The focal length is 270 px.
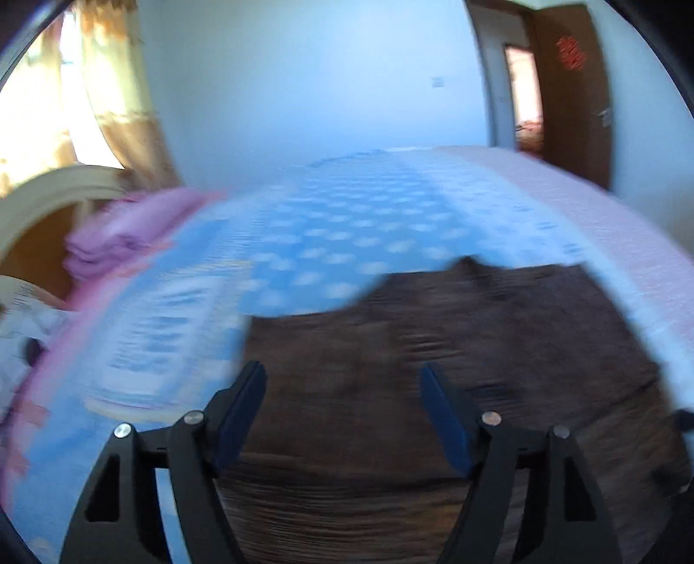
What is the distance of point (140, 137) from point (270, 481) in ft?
5.74

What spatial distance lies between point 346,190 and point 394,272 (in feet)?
1.35

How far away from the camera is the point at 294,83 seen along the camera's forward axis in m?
1.53

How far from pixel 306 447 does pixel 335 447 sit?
0.02 meters

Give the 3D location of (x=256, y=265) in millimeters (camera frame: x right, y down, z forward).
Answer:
(-137, -50, 420)

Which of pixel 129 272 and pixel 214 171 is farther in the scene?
pixel 214 171

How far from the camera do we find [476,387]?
0.563ft

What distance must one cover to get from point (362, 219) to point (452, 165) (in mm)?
482

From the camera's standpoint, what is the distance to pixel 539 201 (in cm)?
42.7

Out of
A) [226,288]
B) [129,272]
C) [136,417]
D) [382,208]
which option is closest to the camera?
[136,417]

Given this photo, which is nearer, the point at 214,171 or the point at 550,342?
the point at 550,342

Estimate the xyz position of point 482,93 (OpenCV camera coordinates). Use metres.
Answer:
(1.194, -1.691, 1.490)

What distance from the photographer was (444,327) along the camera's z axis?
22.7cm

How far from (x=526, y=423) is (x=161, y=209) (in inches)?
46.06

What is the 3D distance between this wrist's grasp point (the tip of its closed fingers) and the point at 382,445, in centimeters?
7.9

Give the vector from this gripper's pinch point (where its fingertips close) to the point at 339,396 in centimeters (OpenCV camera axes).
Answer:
(0.0, 4.5, 7.2)

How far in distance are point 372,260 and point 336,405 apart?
223 mm

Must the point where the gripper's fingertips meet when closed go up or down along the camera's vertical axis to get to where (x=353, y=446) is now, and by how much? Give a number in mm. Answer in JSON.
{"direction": "down", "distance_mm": 70}

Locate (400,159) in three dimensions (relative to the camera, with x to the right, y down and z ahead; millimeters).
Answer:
(234, -522, 899)

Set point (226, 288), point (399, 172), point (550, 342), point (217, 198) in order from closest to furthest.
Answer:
point (550, 342) → point (226, 288) → point (399, 172) → point (217, 198)

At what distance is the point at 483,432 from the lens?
2.51 inches

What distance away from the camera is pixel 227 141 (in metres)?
1.77

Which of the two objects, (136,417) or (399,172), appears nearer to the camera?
(136,417)

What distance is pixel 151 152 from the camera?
3.705ft

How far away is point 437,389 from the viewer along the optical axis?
0.295 feet

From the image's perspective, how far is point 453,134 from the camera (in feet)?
5.73

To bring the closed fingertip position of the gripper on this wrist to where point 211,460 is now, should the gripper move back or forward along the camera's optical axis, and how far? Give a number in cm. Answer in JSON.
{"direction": "back", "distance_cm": 7.4}
